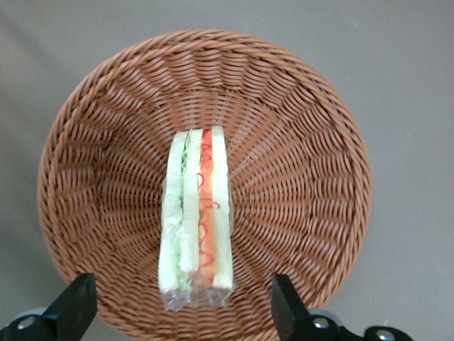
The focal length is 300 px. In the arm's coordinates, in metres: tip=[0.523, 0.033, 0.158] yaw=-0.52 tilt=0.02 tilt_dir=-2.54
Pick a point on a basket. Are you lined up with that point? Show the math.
Basket: at (298, 162)
Spot straight below the gripper: (190, 253)
Error right in the image ≈ 0.103 m
Error up in the image ≈ 0.045 m
Image right, in the arm's axes = (cos(yaw), sin(yaw)) = (cos(-0.52), sin(-0.52)) = (0.868, -0.497)
Image up, in the arm's axes = (-sin(yaw), cos(yaw)) = (0.497, 0.868)
Move = error right × image right + error up × image up = 0.103 × (0.868, -0.497) + 0.045 × (0.497, 0.868) = (0.112, -0.012) m
Goal = tip + move = (0.523, 0.033) + (0.112, -0.012) = (0.635, 0.021) m
Distance to move = √(0.112² + (-0.012)²) = 0.113 m
Lined up (within 0.02 m)? 0.113 ≥ 0.02, so no
